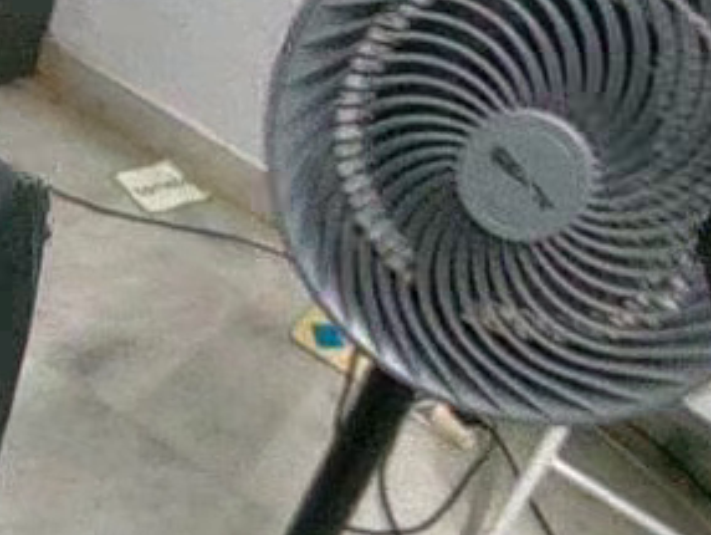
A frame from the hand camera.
Where in the image do you see the fan, and how far from the camera (in centimeters)? -> (555,160), 45.5 cm
